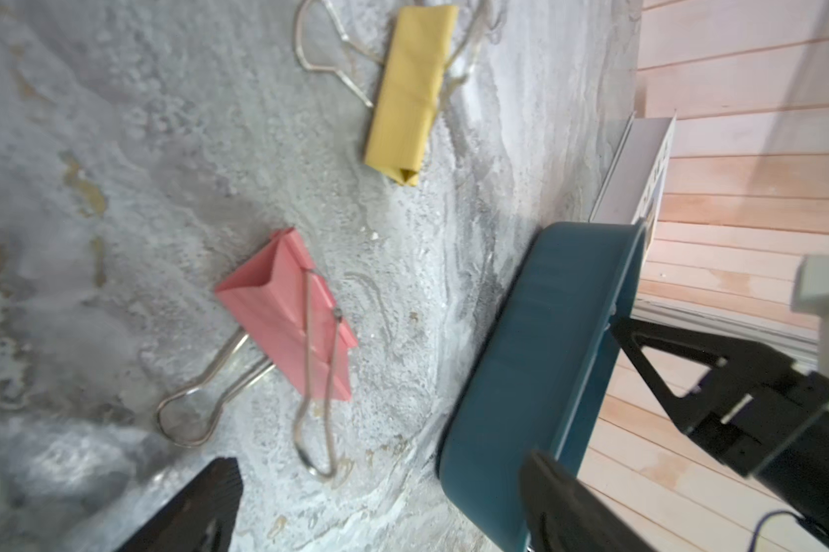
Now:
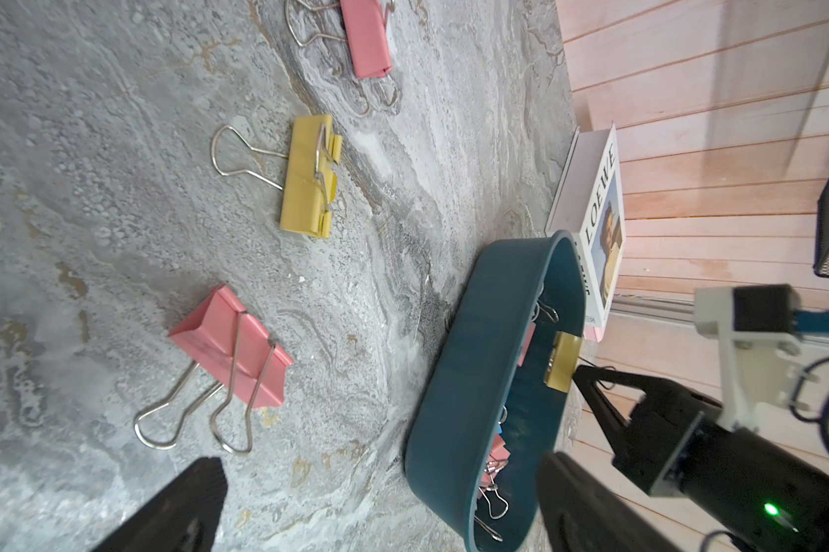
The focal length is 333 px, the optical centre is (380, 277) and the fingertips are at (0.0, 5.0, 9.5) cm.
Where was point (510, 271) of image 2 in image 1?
[582, 257]
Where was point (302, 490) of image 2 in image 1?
[342, 491]
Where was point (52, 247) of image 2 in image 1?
[55, 124]
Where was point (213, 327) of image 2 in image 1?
[281, 288]
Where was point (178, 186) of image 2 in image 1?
[247, 69]
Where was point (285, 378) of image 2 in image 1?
[347, 362]
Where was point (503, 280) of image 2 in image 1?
[572, 267]
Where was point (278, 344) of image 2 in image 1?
[342, 317]
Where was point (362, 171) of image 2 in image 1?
[454, 109]
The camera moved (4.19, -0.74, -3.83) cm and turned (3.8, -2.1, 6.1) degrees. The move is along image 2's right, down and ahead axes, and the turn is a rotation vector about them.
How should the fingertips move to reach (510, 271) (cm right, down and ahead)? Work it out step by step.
In image 1: (582, 257)
Lens distortion: small
With the camera's turn undone = (582, 257) rotated by (-3.8, 2.1, -6.1) degrees = (596, 256)
Shift in x = 596 - 510 = 86 px
Pixels from centre = 596 - 380 = 216 px
Depth = (focal length · move right - pixels from centre · move ahead) / shift = (333 · 4.19 - 216 · (-3.83)) / 86 = (1395.27 - (-827.28)) / 86 = 2222.55 / 86 = 25.8 cm
Right of the camera = (x - centre x) · depth / focal length = (510 - 380) · 25.8 / 333 = 10.1 cm
Down from the camera = (y - centre y) · depth / focal length = (271 - 277) · 25.8 / 333 = -0.5 cm
Offset = (right, down, depth) - fingertips = (10.1, -0.5, 25.8) - (0.0, 5.0, 9.5) = (10.1, -5.5, 16.3) cm
Between the fingers? no
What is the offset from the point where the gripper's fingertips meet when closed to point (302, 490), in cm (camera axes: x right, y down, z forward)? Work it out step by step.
In image 1: (342, 491)
Lens distortion: small
With the camera's turn undone = (342, 491) rotated by (-3.8, 2.1, -6.1) degrees = (378, 525)
Shift in x = 378 - 302 = 76 px
Pixels from centre = 378 - 380 = -2 px
Depth = (focal length · move right - pixels from centre · move ahead) / shift = (333 · 4.19 - (-2) · (-3.83)) / 76 = (1395.27 - 7.66) / 76 = 1387.61 / 76 = 18.3 cm
Right of the camera ≈ -4.3 cm
Down from the camera ≈ 10.9 cm
Offset = (right, down, depth) - fingertips = (-4.3, 10.9, 18.3) - (0.0, 5.0, 9.5) = (-4.3, 5.9, 8.8) cm
Between the fingers? no
